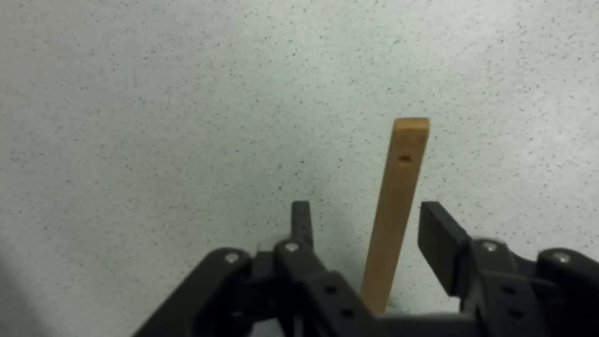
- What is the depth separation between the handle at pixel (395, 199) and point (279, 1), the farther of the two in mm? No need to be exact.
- 135 millimeters
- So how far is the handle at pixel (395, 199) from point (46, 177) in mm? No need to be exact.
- 324 millimeters
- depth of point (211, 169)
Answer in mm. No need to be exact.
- 325 millimeters
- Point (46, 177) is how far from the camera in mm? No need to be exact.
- 349 millimeters
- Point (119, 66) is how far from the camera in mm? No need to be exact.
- 322 millimeters
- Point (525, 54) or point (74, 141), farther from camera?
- point (74, 141)
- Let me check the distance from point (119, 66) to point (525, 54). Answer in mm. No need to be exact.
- 304 millimeters
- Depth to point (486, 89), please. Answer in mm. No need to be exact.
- 284 millimeters
